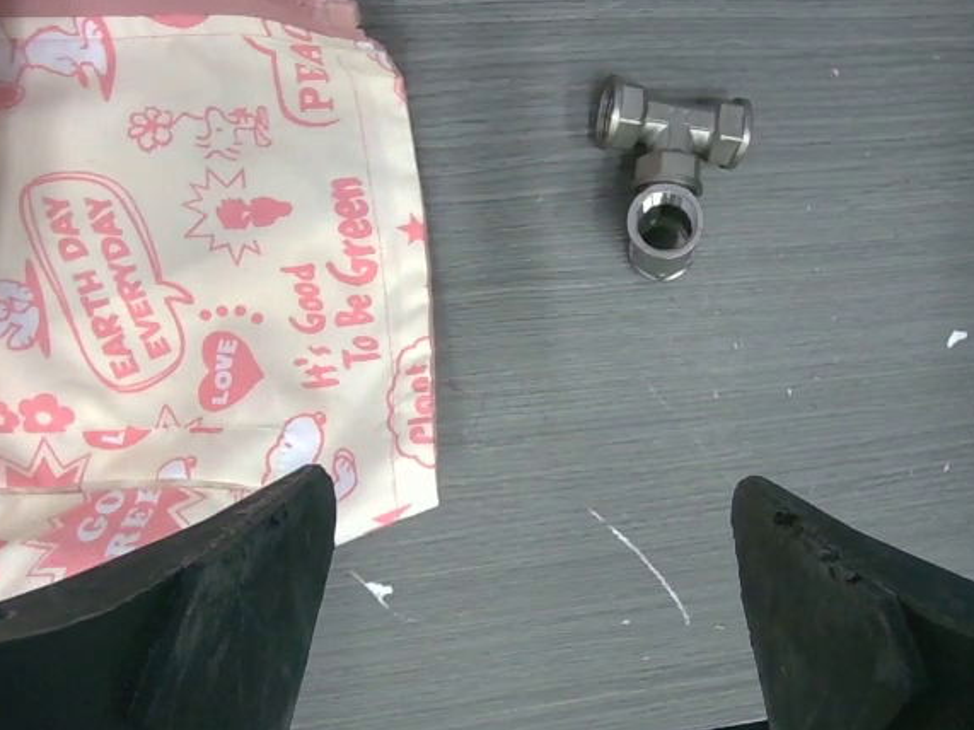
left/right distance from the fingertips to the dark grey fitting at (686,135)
Looks like 54 millimeters right.
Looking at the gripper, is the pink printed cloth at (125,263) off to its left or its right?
Pretty sure it's left.
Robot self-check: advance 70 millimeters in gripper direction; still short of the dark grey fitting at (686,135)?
Yes
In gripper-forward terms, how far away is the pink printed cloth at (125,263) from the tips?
About 119 millimeters, forward only.
